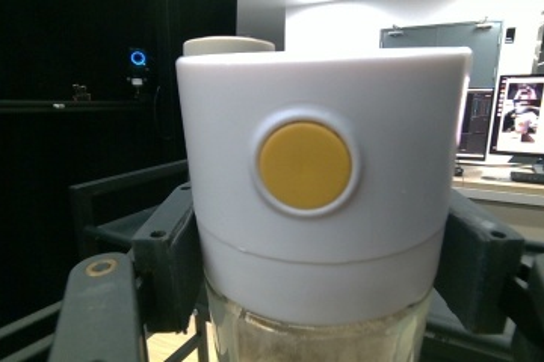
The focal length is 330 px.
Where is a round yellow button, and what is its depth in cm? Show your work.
Position in the image: (302, 157)
Edge pixels: (273, 133), (337, 197)
Size in the image = √((337 - 273)² + (197 - 133)²) = 91 px
True size ≈ 1.5 cm
Distance = focal length · true size / size in the image = 330 · 1.5 / 91 = 5.4 cm
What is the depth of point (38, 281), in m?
1.194
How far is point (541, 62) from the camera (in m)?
3.179
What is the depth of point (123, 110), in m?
1.428
